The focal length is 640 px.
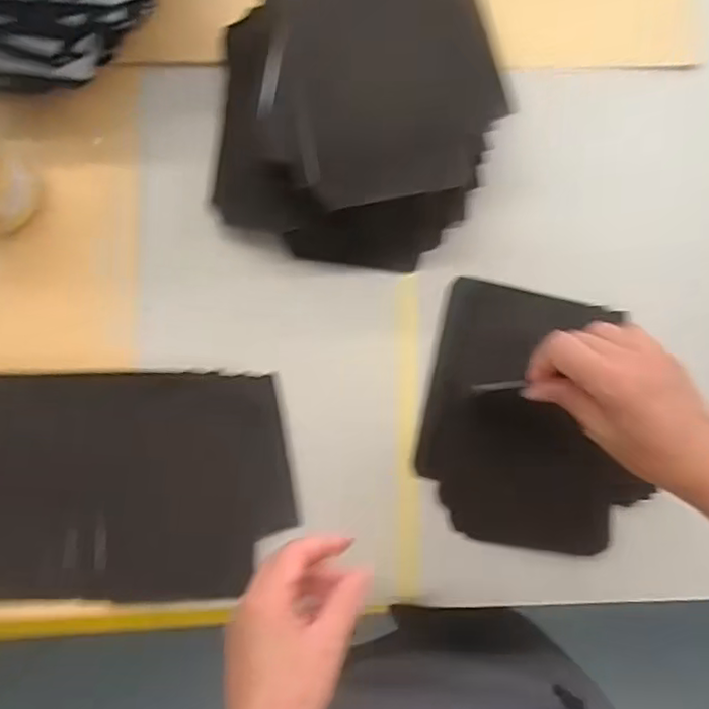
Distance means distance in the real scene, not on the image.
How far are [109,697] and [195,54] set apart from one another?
1.404 metres

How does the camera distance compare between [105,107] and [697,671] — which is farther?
[697,671]

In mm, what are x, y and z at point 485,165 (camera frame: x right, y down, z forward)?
(112, -161, 540)

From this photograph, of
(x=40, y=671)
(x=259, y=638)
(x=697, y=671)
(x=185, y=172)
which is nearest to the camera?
(x=259, y=638)

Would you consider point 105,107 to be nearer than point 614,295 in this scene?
Yes

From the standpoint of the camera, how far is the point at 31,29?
45.0cm

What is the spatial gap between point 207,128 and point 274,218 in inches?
4.13

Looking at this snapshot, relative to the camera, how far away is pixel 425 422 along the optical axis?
20.82 inches

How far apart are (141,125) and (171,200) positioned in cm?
6.8

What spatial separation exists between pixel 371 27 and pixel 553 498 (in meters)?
0.396

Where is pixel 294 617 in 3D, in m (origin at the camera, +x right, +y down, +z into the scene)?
(-0.036, 0.158, 0.393)

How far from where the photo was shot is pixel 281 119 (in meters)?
0.467

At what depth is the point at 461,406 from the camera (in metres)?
0.532

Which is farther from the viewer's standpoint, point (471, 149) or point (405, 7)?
point (471, 149)

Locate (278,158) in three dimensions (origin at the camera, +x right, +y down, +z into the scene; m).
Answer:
(-0.057, -0.145, 0.469)

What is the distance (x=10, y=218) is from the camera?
1.616ft

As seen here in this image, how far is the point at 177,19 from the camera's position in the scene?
515 millimetres

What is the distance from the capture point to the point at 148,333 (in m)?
0.528

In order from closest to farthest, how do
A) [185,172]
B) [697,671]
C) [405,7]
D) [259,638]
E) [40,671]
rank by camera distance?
[259,638], [405,7], [185,172], [697,671], [40,671]

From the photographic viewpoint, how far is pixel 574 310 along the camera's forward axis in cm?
54.4

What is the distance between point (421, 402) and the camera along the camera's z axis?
1.737 ft

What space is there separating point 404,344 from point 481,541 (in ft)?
0.554

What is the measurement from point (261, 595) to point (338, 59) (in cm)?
37.8
